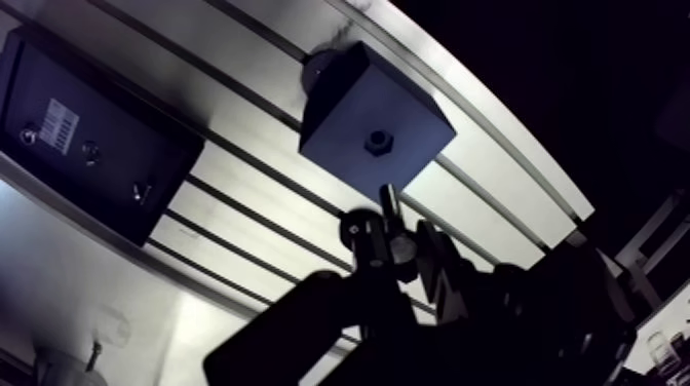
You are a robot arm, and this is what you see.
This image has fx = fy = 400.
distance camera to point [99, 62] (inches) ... 10.9
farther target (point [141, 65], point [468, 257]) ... point [468, 257]
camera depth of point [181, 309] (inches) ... 17.1
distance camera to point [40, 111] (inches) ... 11.5
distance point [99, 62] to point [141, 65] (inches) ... 1.7
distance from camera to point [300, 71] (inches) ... 11.5
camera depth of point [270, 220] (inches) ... 14.6
